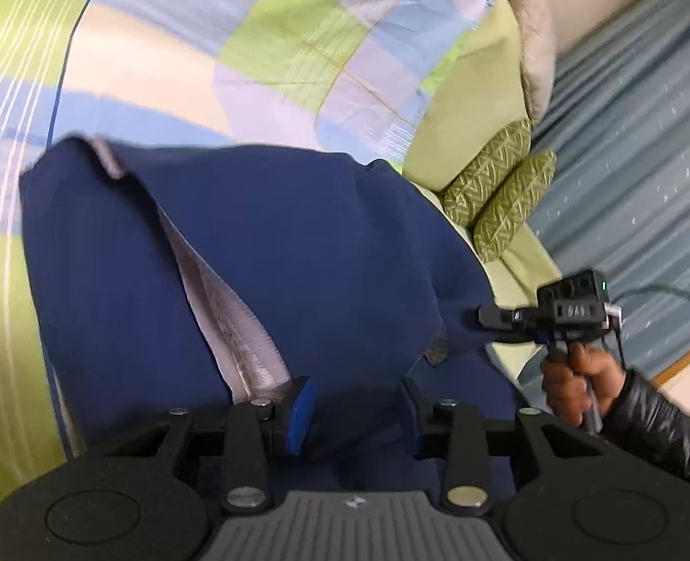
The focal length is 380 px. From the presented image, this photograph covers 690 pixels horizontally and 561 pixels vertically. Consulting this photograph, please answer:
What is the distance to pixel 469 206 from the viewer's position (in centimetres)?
100.6

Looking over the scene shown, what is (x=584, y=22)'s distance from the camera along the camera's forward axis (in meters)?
1.097

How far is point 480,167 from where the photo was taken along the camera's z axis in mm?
957

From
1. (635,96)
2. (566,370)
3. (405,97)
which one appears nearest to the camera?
(566,370)

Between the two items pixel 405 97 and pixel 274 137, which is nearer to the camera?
pixel 274 137

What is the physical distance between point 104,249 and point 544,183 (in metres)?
1.046

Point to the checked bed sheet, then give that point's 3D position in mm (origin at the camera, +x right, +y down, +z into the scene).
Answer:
(157, 46), at (-191, -238, 293)

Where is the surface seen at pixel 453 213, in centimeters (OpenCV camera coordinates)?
(29.7, -18.8, 100.6)

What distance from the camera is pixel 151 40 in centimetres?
28.7

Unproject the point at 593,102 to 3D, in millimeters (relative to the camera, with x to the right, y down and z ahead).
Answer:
(1032, -769, 1209)

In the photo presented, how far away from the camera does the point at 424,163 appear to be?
856mm

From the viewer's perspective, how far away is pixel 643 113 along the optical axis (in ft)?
3.648

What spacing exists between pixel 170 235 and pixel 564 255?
157.1 cm

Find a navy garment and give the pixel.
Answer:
(308, 252)

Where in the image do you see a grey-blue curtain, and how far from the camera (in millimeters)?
(659, 146), 1095 millimeters

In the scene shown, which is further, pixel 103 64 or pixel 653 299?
pixel 653 299

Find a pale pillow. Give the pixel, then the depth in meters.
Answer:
(534, 46), 0.832 meters

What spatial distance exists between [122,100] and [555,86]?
5.410 ft

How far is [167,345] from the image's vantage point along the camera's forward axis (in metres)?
0.136

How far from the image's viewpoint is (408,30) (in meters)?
0.466

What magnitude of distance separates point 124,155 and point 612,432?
492 millimetres
